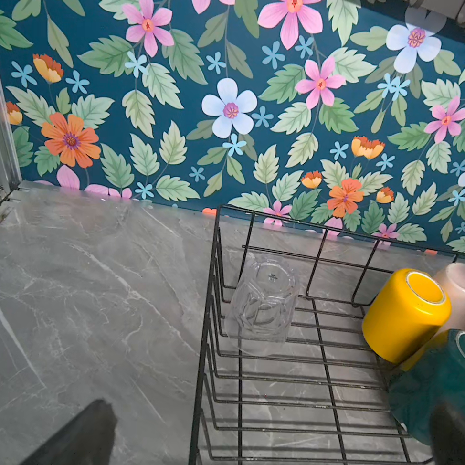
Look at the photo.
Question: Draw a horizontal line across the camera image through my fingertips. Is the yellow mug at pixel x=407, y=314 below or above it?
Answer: above

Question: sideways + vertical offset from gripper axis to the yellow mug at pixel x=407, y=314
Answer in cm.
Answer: right by 16.7 / down by 16.6

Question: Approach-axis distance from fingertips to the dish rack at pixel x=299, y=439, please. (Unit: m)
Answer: 0.159

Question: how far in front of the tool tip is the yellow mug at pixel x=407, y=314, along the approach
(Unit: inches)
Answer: 9.6

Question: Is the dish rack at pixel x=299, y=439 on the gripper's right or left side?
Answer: right

